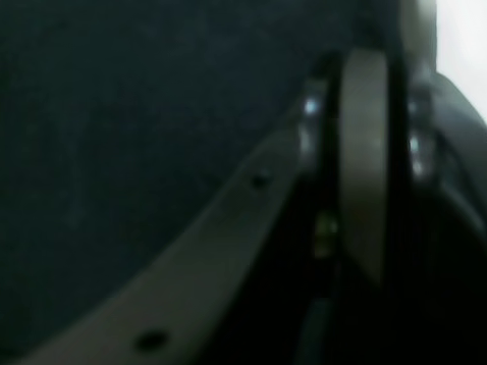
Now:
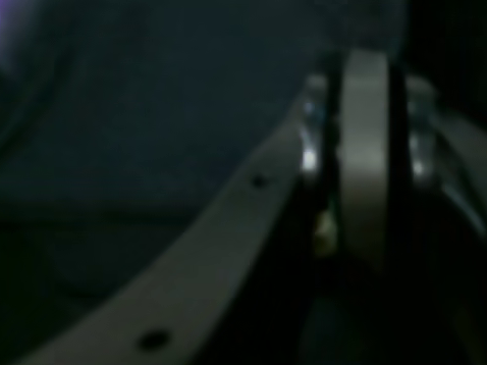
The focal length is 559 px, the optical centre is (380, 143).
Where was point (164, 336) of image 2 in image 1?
on the gripper
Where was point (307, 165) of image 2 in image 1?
on the gripper
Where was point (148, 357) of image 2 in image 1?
on the gripper
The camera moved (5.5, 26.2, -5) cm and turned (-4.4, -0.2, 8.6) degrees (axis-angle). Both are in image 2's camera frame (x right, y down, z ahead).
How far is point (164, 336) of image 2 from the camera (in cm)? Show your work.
Match in image 1: it moves with the camera, so can't triangulate
Depth ≈ 6.0 cm
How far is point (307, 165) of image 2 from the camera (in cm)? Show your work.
Match in image 1: it moves with the camera, so can't triangulate
Depth ≈ 9.1 cm
